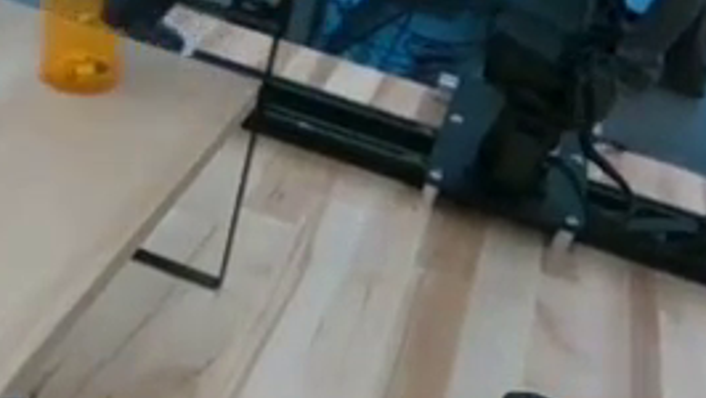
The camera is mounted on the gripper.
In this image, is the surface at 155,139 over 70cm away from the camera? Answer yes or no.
No
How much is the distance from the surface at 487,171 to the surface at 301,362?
Roughly 26.7cm
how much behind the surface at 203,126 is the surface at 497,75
Roughly 25.7cm
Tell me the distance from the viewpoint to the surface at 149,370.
Roughly 47.9cm
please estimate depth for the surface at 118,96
Roughly 42.7cm
